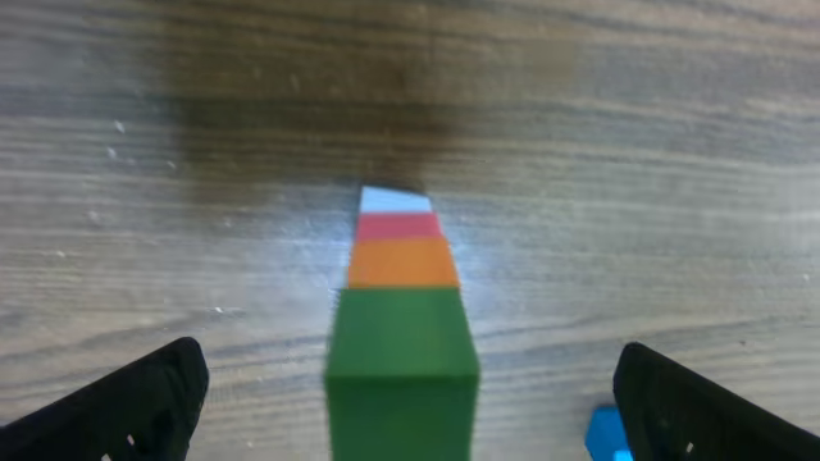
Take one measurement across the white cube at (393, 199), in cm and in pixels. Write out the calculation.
Real size ≈ 2.7 cm
Edge pixels: (360, 199), (429, 199)
Size in the image = 429 − 360 = 69 px
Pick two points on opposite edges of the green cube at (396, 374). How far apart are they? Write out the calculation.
Real size ≈ 2.5 cm
Edge pixels: (326, 374), (478, 374)
Size in the image = 478 − 326 = 152 px
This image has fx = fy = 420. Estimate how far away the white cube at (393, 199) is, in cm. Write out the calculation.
Distance = focal length × real size ÷ size in the image = 420 × 2.7 ÷ 69 = 16.4 cm
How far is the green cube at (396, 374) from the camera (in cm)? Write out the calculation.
Distance = focal length × real size ÷ size in the image = 420 × 2.5 ÷ 152 = 6.9 cm
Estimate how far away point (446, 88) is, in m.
0.149
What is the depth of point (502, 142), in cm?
15.7
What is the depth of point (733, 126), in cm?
15.9
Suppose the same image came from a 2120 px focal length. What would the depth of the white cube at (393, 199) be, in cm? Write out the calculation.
Distance = focal length × real size ÷ size in the image = 2120 × 2.7 ÷ 69 = 83.0 cm
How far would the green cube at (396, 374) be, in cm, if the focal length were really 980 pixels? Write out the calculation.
Distance = focal length × real size ÷ size in the image = 980 × 2.5 ÷ 152 = 16.1 cm
